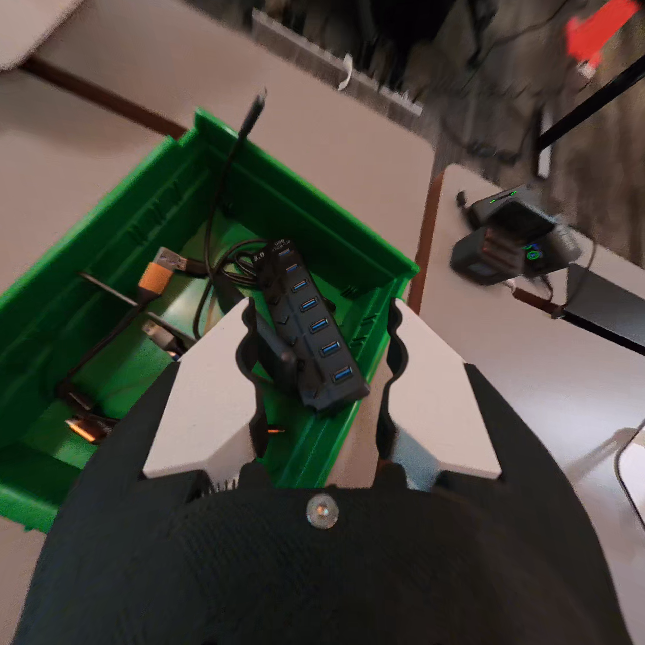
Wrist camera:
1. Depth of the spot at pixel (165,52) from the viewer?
I'd estimate 30.6 centimeters.
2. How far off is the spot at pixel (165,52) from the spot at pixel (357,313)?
Roughly 36.6 centimeters.
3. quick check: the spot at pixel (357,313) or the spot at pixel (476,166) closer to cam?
Closer: the spot at pixel (357,313)
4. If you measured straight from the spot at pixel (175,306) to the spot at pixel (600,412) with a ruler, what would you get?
About 62.4 centimeters.
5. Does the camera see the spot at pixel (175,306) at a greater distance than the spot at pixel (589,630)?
yes
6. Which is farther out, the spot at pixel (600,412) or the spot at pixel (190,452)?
The spot at pixel (600,412) is the farther one.
